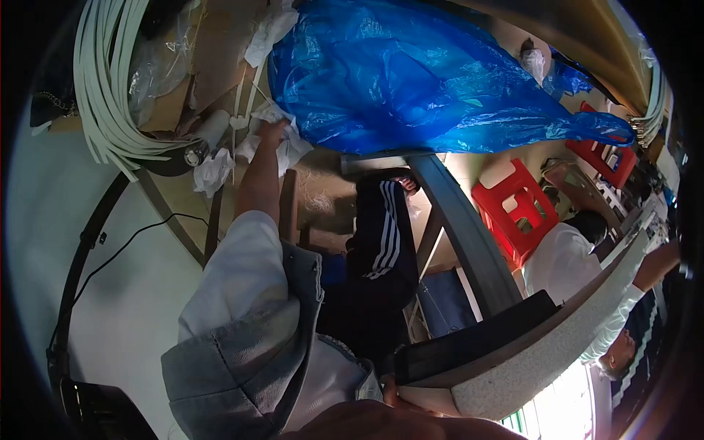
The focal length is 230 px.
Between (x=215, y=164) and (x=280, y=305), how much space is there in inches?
26.37

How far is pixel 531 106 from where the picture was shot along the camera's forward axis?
37.5cm

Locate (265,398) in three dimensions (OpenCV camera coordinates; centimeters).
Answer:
(-6.3, 13.1, 11.9)

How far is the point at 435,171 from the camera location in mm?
696

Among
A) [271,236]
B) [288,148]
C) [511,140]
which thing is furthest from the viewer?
[288,148]

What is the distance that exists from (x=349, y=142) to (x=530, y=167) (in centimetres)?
109.4

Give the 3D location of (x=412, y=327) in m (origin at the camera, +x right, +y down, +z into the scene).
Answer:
(0.320, 0.558, 1.056)

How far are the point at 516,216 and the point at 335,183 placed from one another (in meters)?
1.092

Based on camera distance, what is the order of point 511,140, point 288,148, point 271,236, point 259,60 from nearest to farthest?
point 271,236, point 259,60, point 511,140, point 288,148

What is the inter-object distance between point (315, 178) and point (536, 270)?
3.292 feet

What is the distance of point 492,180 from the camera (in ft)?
3.058

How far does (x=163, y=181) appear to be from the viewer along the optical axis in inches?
27.89

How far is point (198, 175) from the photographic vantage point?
0.627 m

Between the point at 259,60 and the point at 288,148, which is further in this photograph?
the point at 288,148

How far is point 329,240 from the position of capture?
3.511ft

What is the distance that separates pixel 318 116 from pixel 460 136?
0.438 meters

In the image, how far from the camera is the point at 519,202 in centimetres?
107.8

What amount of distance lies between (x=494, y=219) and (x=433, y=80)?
0.778 m

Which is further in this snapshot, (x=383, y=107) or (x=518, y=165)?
(x=518, y=165)

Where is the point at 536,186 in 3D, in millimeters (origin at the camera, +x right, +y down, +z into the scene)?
(933, -172, 840)

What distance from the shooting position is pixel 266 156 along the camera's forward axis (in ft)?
1.435

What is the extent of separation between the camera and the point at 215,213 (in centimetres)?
66.9

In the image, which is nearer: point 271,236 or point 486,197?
point 271,236
